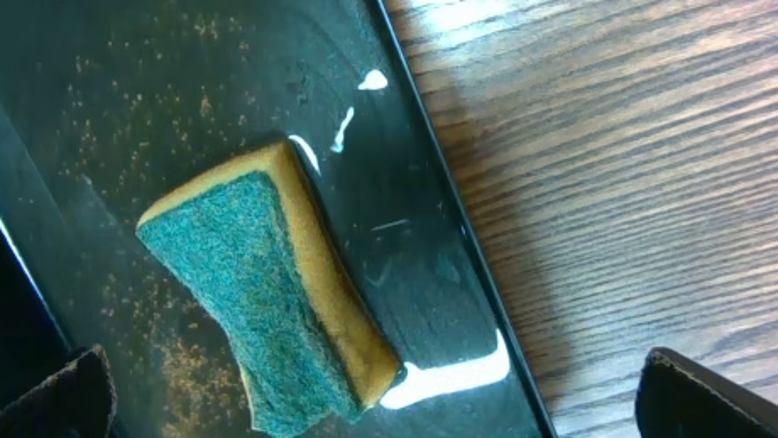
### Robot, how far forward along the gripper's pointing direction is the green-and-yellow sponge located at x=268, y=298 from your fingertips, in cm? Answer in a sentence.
Only counting the approach direction, the green-and-yellow sponge located at x=268, y=298 is forward of the fingertip plane by 7.2 centimeters.

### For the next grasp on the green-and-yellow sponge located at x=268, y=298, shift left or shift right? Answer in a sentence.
The green-and-yellow sponge located at x=268, y=298 is positioned to the gripper's left.

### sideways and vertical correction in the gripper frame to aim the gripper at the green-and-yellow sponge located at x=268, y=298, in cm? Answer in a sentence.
The in-plane displacement from the gripper axis to the green-and-yellow sponge located at x=268, y=298 amounts to 3.4 centimeters to the left and 3.8 centimeters down.

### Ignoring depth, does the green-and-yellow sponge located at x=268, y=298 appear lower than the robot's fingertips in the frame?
No.

